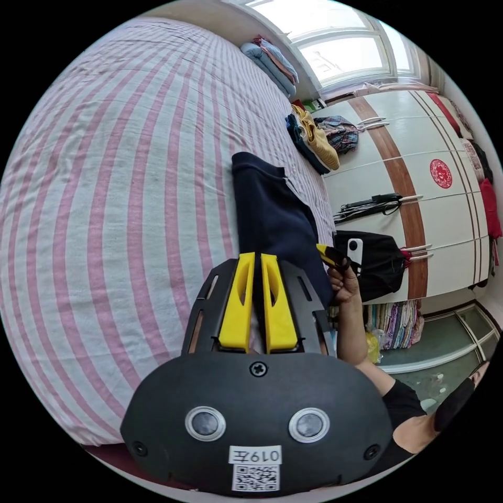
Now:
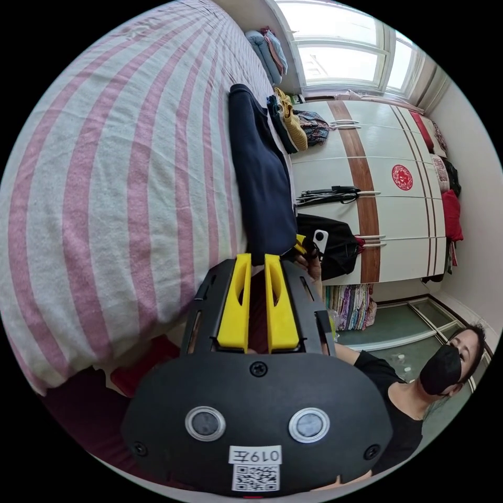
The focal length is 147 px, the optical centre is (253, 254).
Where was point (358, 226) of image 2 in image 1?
[403, 237]
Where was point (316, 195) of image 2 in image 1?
[356, 208]
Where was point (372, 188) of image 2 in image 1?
[414, 192]
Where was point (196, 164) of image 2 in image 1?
hidden
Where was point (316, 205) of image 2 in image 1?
[357, 219]
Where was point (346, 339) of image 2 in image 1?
[389, 359]
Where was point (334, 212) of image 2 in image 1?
[376, 225]
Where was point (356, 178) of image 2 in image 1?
[396, 184]
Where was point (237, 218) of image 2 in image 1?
[256, 334]
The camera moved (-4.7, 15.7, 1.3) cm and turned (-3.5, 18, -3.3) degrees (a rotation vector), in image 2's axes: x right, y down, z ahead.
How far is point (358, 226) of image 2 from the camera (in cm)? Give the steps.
In image 1: (403, 237)
Lens distortion: too large to triangulate
Depth ~ 146.1 cm
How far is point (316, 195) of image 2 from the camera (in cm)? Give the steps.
In image 1: (356, 208)
Lens distortion: too large to triangulate
Depth ~ 156.1 cm
